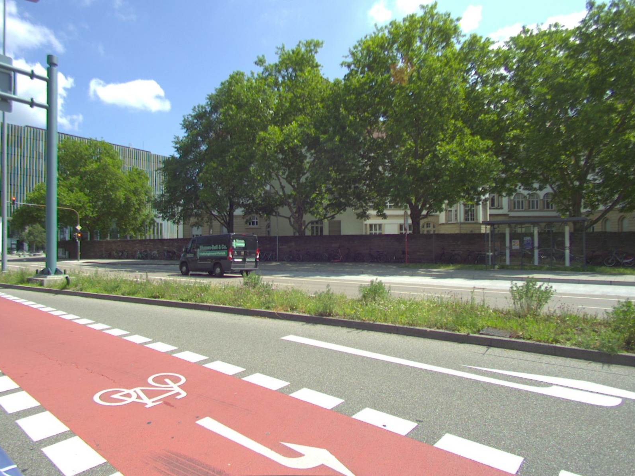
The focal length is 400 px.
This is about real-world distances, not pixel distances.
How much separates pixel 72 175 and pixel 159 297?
166 ft

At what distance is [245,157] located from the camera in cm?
3242

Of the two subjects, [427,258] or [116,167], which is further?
[116,167]

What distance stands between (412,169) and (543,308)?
68.4ft

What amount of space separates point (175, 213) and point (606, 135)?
34.0 m

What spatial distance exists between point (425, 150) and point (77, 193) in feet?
134

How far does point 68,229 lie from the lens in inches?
1710

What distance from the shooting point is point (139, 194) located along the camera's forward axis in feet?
168

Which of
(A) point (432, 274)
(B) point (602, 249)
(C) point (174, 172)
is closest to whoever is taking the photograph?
(A) point (432, 274)

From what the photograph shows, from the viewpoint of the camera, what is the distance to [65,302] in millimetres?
9478

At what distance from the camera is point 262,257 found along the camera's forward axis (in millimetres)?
20136

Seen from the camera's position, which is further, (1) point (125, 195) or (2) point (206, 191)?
(1) point (125, 195)

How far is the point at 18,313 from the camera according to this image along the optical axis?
7.99 m

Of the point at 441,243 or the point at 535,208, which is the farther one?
the point at 535,208

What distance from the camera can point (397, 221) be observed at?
197ft

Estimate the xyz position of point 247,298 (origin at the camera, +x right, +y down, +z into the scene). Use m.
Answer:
(-1.48, 1.24, 8.22)

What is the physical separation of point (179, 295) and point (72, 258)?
51601 mm

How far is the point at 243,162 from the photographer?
3017cm

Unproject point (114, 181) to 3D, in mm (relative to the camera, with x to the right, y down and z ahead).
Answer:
(-25459, -6810, 47892)

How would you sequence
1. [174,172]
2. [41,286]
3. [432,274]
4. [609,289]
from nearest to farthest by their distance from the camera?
[41,286]
[609,289]
[432,274]
[174,172]

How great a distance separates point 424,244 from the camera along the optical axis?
3068cm

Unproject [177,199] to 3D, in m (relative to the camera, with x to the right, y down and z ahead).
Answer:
(-12.98, -3.51, 35.91)

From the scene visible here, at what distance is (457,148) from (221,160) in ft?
58.6
